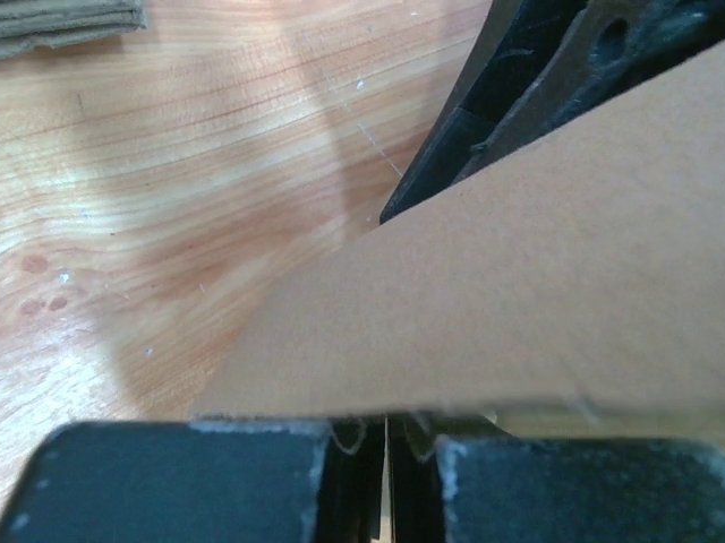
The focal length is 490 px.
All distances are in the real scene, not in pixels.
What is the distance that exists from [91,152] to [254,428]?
4.94 inches

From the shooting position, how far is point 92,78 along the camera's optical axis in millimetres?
134

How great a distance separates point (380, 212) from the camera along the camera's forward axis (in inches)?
6.52

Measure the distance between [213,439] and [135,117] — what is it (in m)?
0.128

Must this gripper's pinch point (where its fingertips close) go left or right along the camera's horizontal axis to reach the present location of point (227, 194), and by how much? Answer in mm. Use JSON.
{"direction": "left", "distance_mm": 48}

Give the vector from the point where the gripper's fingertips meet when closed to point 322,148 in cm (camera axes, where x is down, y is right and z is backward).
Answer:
(-5.8, -2.1, -0.9)

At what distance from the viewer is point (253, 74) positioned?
0.151 metres

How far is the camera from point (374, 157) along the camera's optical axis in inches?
6.51

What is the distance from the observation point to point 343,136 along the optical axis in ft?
0.530

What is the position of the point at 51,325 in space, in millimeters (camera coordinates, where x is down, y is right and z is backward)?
(14, -80, -130)

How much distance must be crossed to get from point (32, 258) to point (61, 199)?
1.7cm

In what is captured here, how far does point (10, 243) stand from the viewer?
127 mm

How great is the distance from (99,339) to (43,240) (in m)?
0.029

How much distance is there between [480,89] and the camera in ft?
0.436

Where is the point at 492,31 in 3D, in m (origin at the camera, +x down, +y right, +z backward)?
(-0.066, 0.036, -0.132)

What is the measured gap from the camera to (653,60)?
88mm

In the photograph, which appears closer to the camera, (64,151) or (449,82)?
(64,151)

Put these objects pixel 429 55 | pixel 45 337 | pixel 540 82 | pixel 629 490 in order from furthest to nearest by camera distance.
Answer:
pixel 429 55 → pixel 45 337 → pixel 540 82 → pixel 629 490

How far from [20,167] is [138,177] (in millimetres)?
27

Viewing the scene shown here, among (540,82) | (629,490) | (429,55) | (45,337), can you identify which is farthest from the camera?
(429,55)

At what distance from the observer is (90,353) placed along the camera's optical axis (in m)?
0.133

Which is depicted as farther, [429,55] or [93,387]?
[429,55]

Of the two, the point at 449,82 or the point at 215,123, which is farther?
the point at 449,82

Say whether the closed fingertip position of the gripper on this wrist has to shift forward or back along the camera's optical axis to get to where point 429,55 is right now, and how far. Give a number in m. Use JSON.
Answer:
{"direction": "forward", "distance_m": 0.026}

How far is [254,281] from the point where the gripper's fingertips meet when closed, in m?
0.043

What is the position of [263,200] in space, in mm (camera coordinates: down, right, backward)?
(-21, -30, -151)
